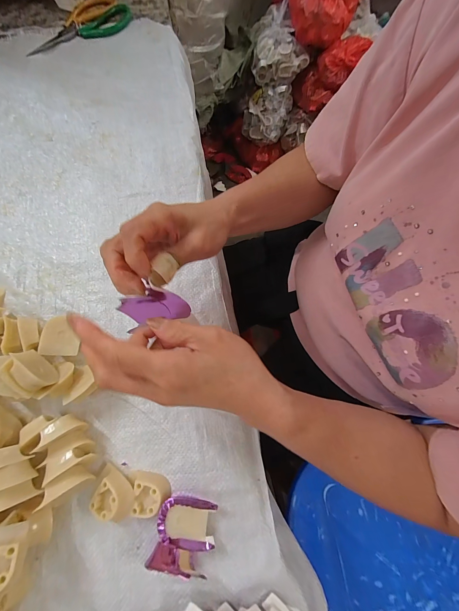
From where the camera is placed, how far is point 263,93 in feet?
3.39

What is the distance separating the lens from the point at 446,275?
20.3cm

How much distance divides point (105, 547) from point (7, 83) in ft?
2.16

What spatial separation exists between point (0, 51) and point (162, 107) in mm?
311

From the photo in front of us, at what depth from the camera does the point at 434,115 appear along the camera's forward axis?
0.18 m

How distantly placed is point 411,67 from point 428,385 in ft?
0.76

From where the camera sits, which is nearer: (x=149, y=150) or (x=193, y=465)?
(x=193, y=465)

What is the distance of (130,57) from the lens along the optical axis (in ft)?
1.43

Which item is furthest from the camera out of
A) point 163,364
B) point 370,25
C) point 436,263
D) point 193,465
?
point 370,25

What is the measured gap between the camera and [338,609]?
489mm

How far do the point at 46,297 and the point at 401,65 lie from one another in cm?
42.1

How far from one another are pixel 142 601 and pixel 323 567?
0.37m

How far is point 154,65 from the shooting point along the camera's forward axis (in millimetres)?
435

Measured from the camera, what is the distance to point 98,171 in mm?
384

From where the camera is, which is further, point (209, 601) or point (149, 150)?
point (149, 150)

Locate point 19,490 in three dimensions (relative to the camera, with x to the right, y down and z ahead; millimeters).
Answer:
(-188, 164, 245)

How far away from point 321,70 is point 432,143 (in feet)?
3.66

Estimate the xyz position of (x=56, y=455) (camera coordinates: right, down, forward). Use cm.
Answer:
(-16.8, 14.3, 26.5)

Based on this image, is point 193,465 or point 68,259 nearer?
point 193,465

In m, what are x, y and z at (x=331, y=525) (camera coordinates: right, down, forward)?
(0.178, 0.386, 0.514)

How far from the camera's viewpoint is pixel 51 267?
13.65 inches

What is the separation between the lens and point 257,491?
0.982ft

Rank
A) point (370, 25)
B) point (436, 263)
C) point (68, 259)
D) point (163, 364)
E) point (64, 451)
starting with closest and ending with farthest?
point (163, 364)
point (436, 263)
point (64, 451)
point (68, 259)
point (370, 25)
